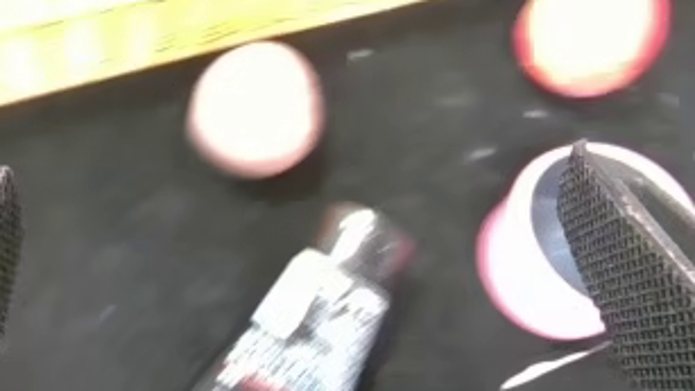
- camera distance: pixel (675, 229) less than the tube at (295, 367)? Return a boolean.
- True
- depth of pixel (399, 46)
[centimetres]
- Roughly 44.7 centimetres
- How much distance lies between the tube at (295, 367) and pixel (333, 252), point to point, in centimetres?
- Roughly 5.5 centimetres
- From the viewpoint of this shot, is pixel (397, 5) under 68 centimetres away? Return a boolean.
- True
